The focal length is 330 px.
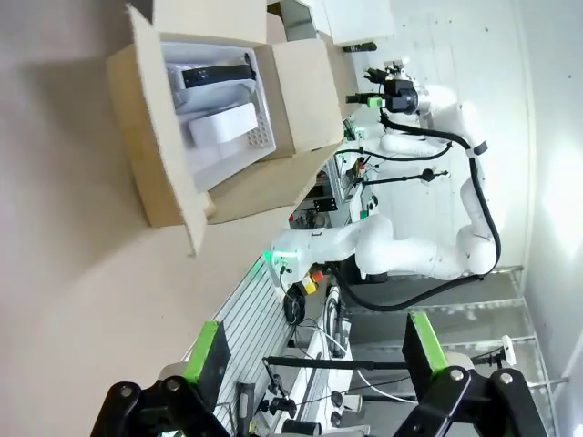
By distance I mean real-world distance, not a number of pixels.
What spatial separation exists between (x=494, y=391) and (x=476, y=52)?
3448 millimetres

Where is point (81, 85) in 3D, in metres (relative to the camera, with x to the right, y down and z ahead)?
(-0.263, -0.173, 0.329)

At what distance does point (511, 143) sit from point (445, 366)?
360.0cm

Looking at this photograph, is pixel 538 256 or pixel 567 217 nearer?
pixel 567 217

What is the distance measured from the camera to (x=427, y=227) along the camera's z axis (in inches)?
142.27

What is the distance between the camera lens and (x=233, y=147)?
634mm

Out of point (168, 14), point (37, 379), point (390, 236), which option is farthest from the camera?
point (390, 236)

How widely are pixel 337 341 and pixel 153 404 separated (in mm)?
1301

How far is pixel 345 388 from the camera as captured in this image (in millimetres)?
1437

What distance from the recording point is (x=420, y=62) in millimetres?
2788

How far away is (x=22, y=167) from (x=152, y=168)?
0.589 ft

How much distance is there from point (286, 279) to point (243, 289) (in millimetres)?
224

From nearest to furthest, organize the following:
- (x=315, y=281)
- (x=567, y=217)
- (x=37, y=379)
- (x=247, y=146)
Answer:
1. (x=37, y=379)
2. (x=247, y=146)
3. (x=315, y=281)
4. (x=567, y=217)

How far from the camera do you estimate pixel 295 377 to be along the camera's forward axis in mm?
1052

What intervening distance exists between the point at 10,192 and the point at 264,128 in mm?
487

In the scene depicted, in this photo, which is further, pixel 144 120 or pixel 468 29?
pixel 468 29

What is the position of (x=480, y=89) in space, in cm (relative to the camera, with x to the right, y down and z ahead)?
(184.6, -131.2, 269.0)

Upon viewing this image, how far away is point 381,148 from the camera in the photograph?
78.93 inches

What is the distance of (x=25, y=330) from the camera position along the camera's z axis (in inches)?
9.88

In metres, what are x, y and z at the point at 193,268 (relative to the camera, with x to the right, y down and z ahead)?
(-0.163, 0.074, 0.530)

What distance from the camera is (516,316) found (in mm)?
3115

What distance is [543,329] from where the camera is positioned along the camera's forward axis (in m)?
2.82

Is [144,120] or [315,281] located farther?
[315,281]
